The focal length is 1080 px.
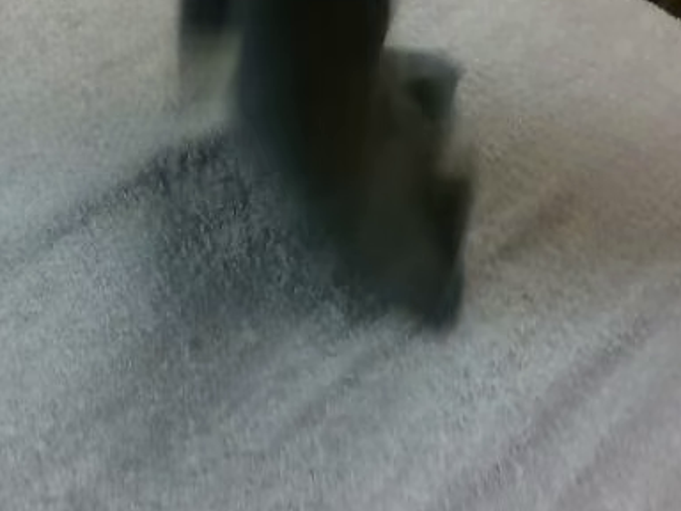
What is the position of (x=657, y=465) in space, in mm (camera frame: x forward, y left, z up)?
(446, -130, -86)

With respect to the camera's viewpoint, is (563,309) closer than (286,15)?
No

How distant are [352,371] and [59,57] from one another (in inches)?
8.90

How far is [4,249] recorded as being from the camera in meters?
0.471

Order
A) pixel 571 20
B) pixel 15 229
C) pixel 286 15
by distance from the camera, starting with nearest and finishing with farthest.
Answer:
pixel 286 15
pixel 15 229
pixel 571 20

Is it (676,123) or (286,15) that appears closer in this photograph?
(286,15)

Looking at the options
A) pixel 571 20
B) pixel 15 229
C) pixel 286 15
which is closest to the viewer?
pixel 286 15

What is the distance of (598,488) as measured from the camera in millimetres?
436

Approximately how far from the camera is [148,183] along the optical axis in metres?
0.502

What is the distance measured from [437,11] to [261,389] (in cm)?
26.0

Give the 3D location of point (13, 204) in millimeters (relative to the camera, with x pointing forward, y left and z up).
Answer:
(486, 147, 23)

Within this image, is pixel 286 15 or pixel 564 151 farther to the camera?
pixel 564 151

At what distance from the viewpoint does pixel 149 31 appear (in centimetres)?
56.3

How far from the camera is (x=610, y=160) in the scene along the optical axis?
0.547 meters

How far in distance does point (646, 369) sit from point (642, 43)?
214mm

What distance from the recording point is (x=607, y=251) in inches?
20.14

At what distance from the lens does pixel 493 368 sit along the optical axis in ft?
1.524

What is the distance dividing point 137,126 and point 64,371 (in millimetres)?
139

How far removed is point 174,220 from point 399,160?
115 millimetres

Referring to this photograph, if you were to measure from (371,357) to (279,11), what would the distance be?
0.531ft

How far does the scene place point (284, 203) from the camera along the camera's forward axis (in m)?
0.504

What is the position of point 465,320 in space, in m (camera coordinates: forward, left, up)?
(0.478, -0.055, -0.029)

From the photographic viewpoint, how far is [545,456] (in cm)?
44.2
